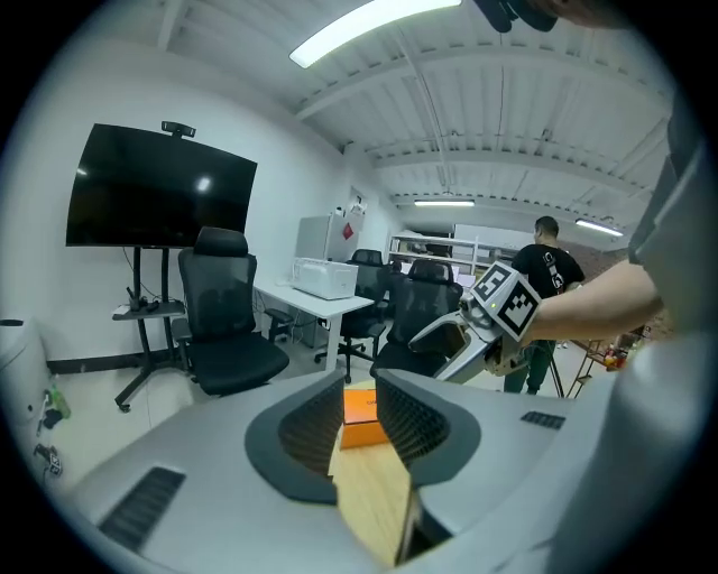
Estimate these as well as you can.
deeper of the spot at (268, 153) and the spot at (438, 227) = The spot at (438, 227).
relative depth the spot at (295, 349) wrt the spot at (218, 373) = 1.64 metres.
dist the spot at (337, 307) to the spot at (284, 225) = 1.91 metres.
range to the spot at (337, 307) = 1.21 metres.
the spot at (293, 205) camera depth = 2.46 metres.
depth to the spot at (284, 225) = 2.40 metres.
